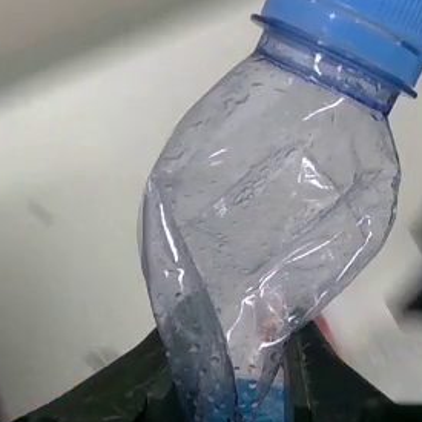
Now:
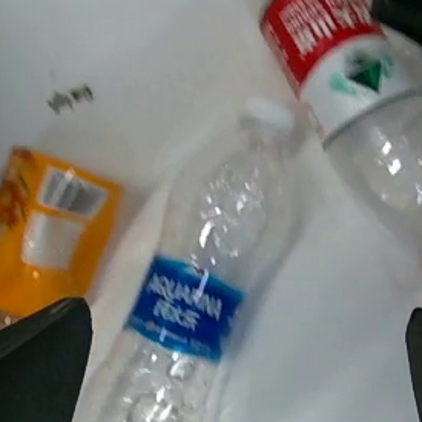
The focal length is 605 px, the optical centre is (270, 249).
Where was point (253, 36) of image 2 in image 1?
hidden
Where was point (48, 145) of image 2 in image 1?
hidden
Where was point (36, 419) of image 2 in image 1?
on the gripper
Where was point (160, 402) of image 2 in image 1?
out of view
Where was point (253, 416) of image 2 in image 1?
out of view
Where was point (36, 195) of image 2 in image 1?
out of view
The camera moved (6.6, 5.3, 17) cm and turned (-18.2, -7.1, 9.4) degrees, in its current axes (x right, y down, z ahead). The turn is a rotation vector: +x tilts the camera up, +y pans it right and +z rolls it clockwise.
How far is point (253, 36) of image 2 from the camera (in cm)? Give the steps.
In image 1: hidden, so can't triangulate
Estimated depth ~ 39.4 cm
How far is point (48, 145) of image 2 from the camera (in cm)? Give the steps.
In image 1: hidden, so can't triangulate
Estimated depth ~ 38.4 cm
